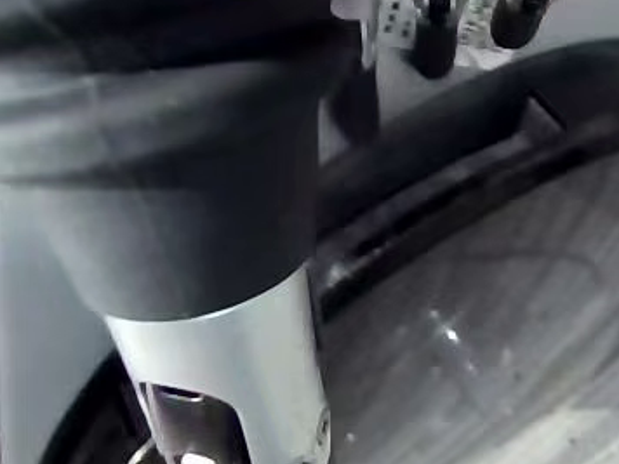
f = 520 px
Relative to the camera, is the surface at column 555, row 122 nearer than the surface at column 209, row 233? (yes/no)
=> No.
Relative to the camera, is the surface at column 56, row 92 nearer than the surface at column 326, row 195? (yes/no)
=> Yes.
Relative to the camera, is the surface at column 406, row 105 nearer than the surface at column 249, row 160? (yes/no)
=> No.
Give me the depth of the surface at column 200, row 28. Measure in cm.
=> 4.6
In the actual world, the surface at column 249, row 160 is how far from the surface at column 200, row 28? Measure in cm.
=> 1.3
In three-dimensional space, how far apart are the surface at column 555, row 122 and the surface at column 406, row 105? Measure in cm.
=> 5.5
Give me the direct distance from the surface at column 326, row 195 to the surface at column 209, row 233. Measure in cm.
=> 11.1
